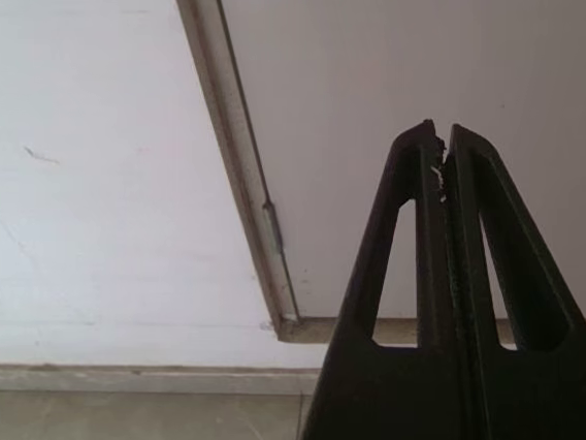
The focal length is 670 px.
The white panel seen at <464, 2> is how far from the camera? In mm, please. 668
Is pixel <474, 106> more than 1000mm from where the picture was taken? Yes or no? no
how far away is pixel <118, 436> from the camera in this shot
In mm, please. 1246
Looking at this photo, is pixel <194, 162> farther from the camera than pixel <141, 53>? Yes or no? yes
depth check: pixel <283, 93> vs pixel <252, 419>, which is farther pixel <252, 419>
